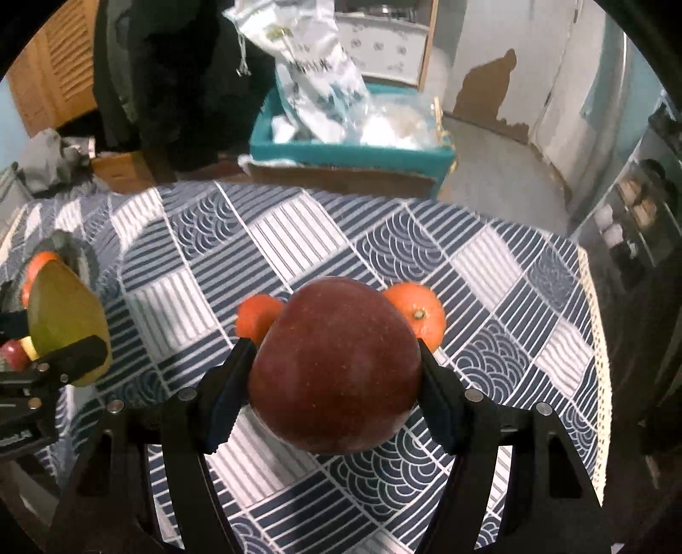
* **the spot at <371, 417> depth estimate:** 7.1 cm
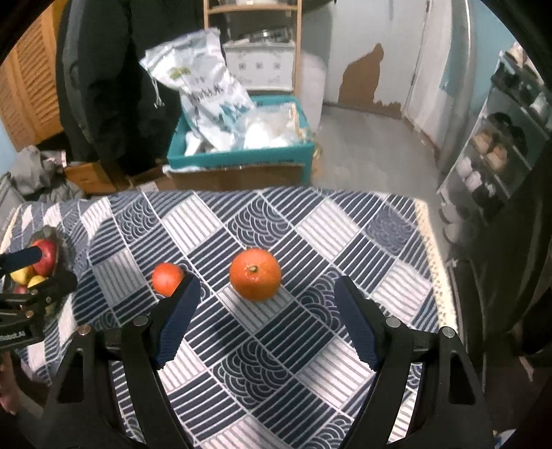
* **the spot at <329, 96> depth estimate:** 132.6 cm
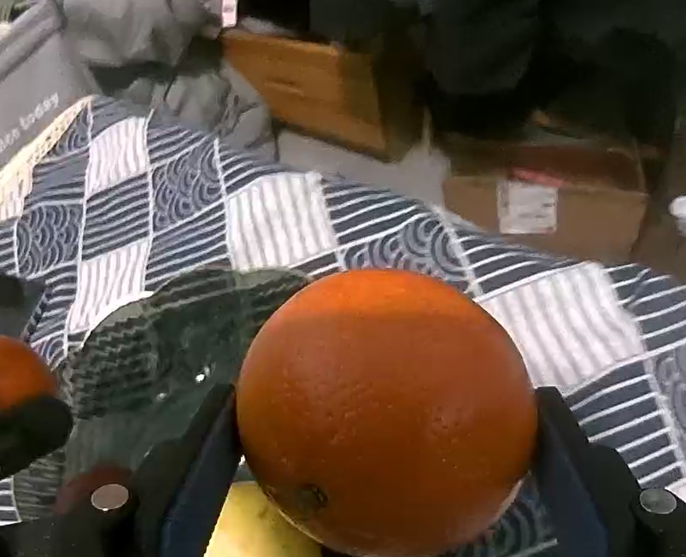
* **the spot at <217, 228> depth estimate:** 37.8 cm
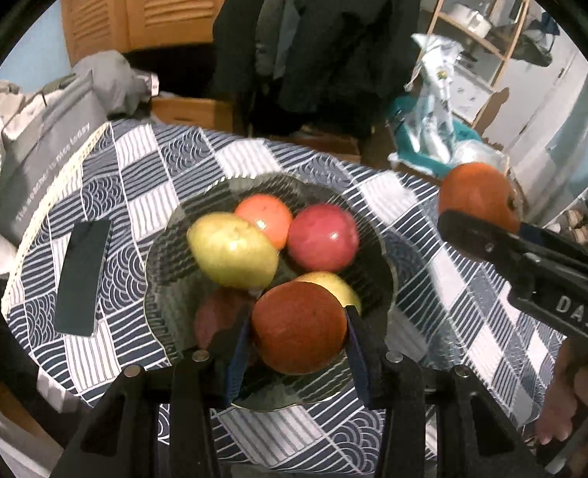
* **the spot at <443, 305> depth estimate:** 26.0 cm
